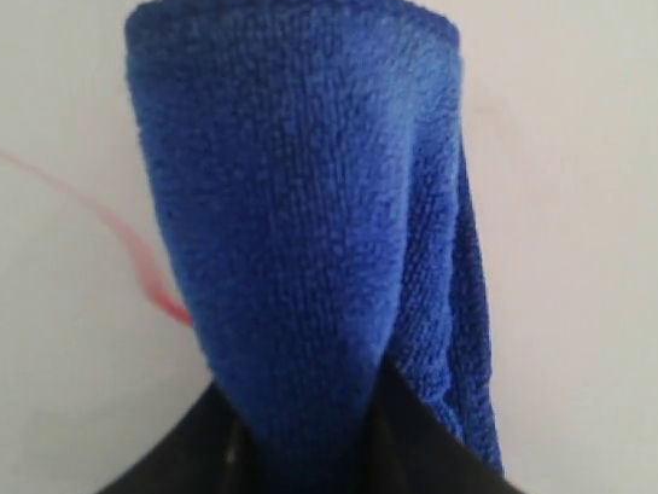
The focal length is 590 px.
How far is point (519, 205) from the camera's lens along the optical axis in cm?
15.4

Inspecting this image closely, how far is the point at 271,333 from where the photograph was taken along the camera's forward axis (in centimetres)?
7.9

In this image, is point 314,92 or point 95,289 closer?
point 314,92

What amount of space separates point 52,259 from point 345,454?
0.304 ft

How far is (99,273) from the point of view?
142mm

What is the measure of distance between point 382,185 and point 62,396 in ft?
0.332

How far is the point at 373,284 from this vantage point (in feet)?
0.270

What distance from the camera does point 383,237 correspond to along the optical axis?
83 millimetres

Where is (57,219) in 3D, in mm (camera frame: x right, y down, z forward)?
(-65, -7, 141)

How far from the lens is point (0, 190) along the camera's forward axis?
13.9cm

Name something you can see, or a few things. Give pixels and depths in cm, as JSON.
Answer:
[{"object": "cloth", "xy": [298, 203], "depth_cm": 7.6}]

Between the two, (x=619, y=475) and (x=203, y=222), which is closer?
(x=203, y=222)

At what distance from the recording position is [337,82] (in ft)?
0.246

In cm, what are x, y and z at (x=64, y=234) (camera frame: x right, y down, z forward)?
(-6.3, -0.3, 14.1)

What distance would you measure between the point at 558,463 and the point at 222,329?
0.357 ft

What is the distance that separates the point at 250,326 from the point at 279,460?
1.9 centimetres

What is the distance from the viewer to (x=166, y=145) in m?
0.075

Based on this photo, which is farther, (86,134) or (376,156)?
(86,134)
